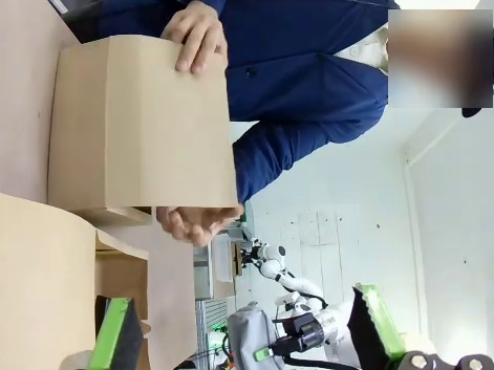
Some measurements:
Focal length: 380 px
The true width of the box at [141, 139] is 10.0 inches.
